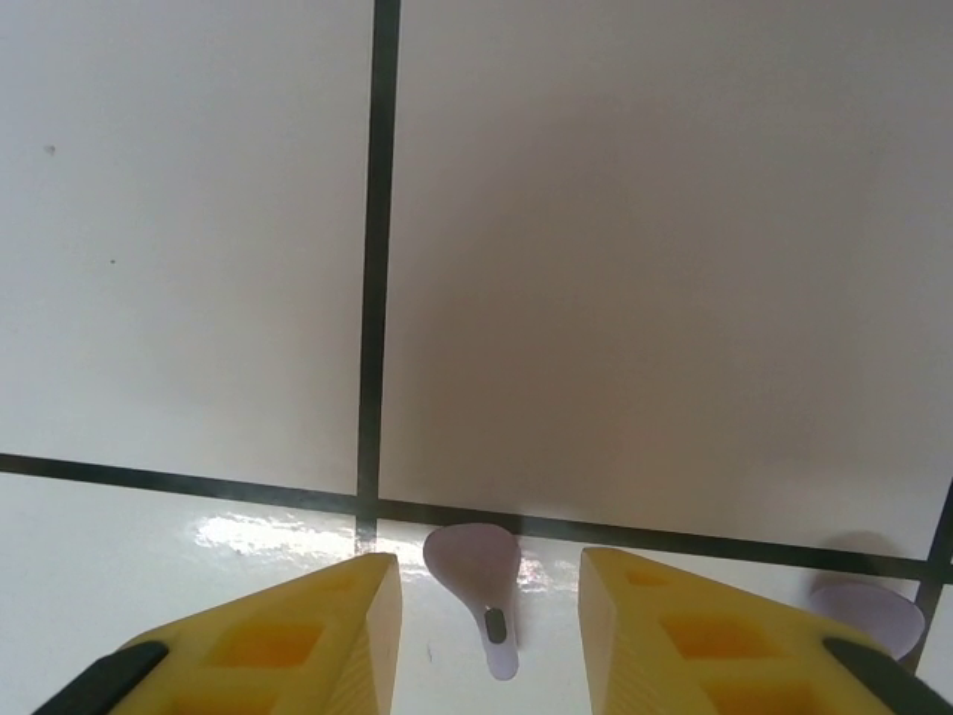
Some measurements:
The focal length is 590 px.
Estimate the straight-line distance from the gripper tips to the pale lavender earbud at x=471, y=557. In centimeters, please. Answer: Approx. 0.7 centimeters.
